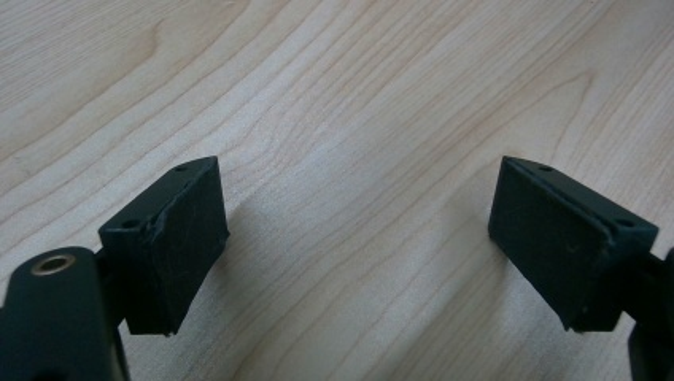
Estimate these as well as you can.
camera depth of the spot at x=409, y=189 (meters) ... 0.11
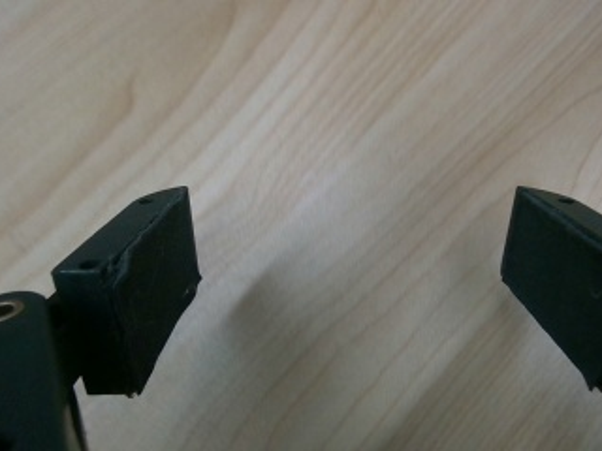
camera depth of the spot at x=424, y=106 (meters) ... 0.14
